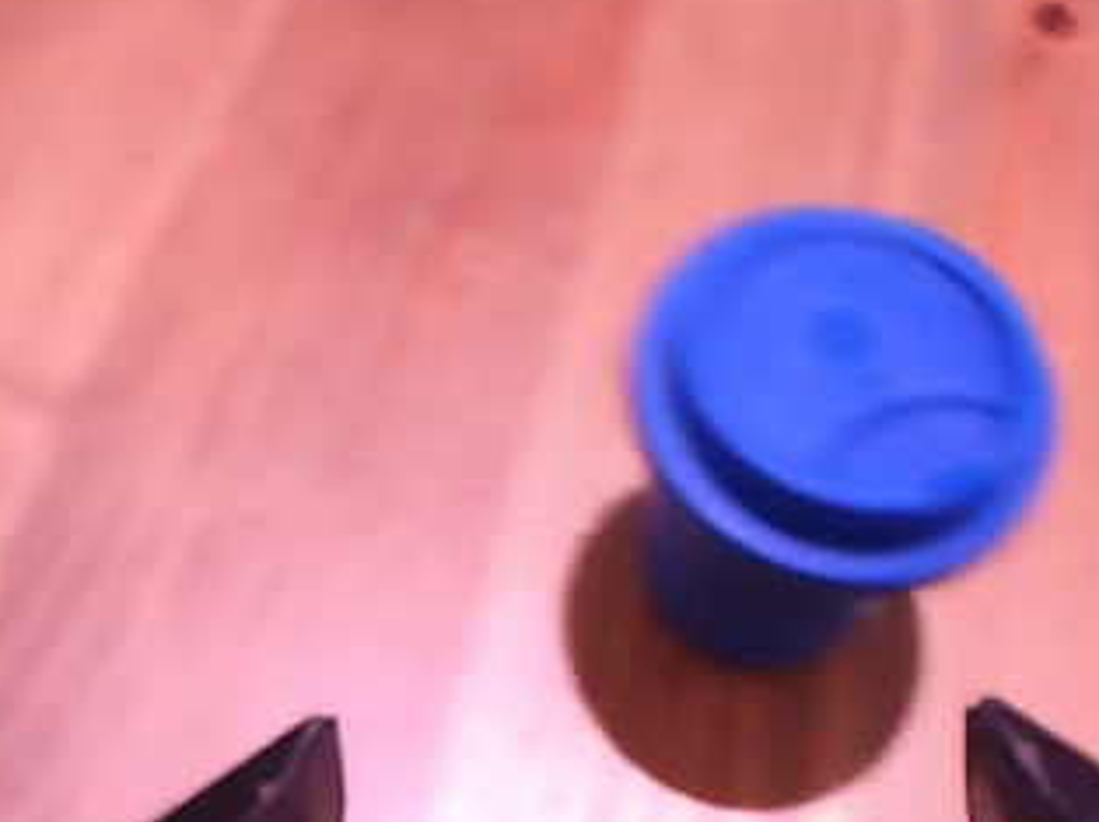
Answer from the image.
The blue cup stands 41 mm high.
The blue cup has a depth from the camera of 128 mm.
